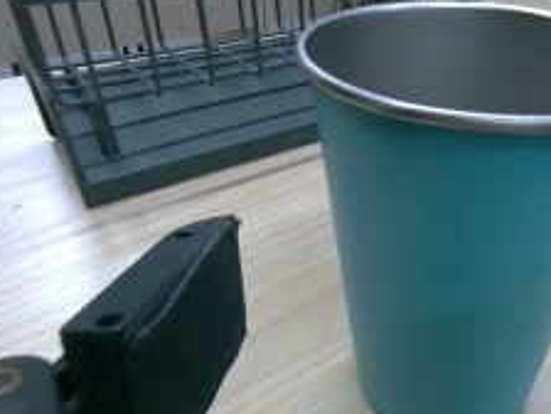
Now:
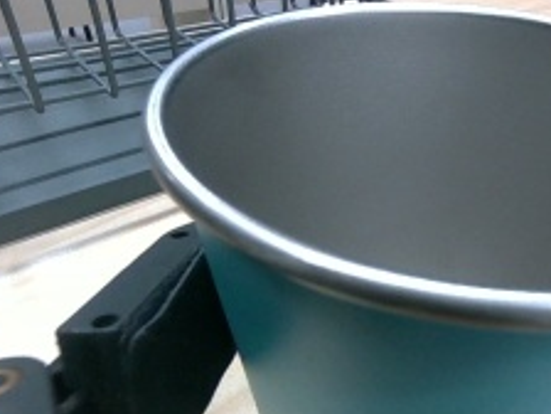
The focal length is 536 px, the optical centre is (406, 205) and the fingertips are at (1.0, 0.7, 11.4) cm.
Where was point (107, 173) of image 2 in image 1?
[198, 147]
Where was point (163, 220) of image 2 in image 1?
[239, 185]
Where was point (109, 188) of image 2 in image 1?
[200, 159]
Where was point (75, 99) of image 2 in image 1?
[181, 88]
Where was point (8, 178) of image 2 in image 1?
[130, 148]
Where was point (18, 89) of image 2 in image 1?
[139, 80]
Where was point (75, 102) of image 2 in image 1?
[175, 92]
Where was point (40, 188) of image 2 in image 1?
[152, 156]
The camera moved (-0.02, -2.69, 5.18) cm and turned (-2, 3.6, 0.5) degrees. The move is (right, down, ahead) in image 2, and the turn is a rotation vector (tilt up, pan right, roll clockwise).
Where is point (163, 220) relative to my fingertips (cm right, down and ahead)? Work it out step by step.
In image 1: (239, 185)
Lens distortion: small
With the camera's turn undone = (239, 185) rotated by (2, -3.6, -0.5) degrees = (201, 167)
Shift in y = 167 − 220 = -53 px
Pixels from centre = 167 − 205 = -38 px
Depth = (focal length × move down − pixels from centre × move ahead) / shift = (536 × (-2.69) − (-38) × 5.18) / (-53) = (-1441.84 − (-196.84)) / (-53) = -1245 / (-53) = 23.5 cm
Right of the camera = (x − centre x) × depth / focal length = (163 − 406) × 23.5 / 536 = -10.7 cm
Down from the camera = (y − centre y) × depth / focal length = (220 − 205) × 23.5 / 536 = 0.7 cm
Offset = (right, down, depth) − fingertips = (-10.7, 0.7, 23.5) − (1.0, 0.7, 11.4) = (-11.7, 0.0, 12.1) cm
If I closed now, would that point be between the fingertips? no
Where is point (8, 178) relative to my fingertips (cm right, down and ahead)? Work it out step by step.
In image 1: (130, 148)
Lens distortion: small
With the camera's turn undone = (130, 148) rotated by (2, -3.6, -0.5) degrees = (84, 129)
Shift in x = 84 − 8 = 76 px
Pixels from centre = 84 − 406 = -322 px
Depth = (focal length × move right − pixels from centre × move ahead) / shift = (536 × (-0.02) − (-322) × 5.18) / 76 = (-10.72 − (-1667.96)) / 76 = 1657.24 / 76 = 21.8 cm
Right of the camera ≈ -16.4 cm
Down from the camera ≈ -1.1 cm
Offset = (right, down, depth) − fingertips = (-16.4, -1.1, 21.8) − (1.0, 0.7, 11.4) = (-17.4, -1.8, 10.4) cm
If I closed now, would that point be between the fingertips? no
